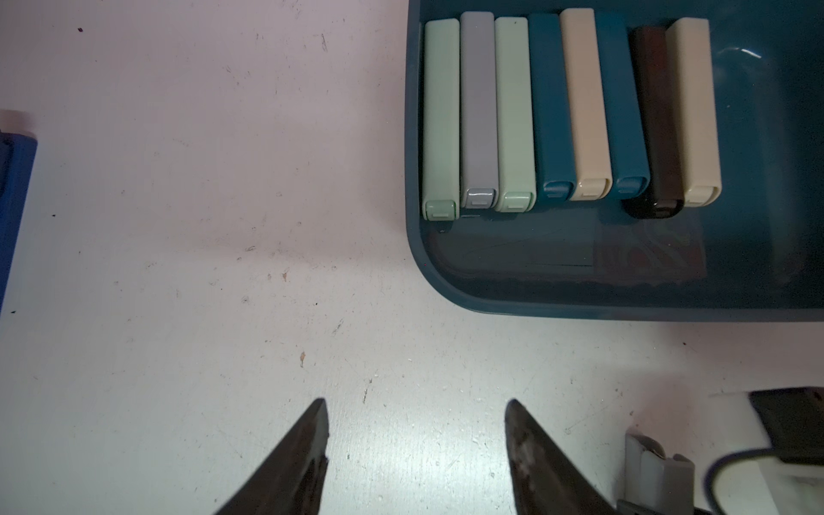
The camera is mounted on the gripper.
Along its own axes, the gripper should go toward the grey case located at <479, 101> by 5.3 centimeters right and 8.6 centimeters up.
Counting only the direction the gripper points, the grey case located at <479, 101> is ahead of the jaw tips by 19.2 centimeters.
